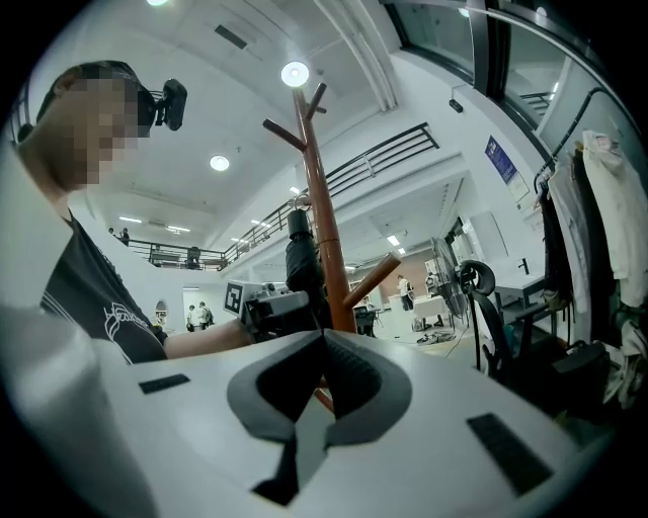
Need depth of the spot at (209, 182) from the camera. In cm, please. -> 429 cm.
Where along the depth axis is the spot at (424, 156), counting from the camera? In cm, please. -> 186 cm.
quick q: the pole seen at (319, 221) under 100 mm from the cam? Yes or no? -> No.
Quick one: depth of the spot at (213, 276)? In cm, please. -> 501 cm.
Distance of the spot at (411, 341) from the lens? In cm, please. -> 268 cm.
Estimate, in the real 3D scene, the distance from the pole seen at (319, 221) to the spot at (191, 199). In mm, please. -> 7239 mm.
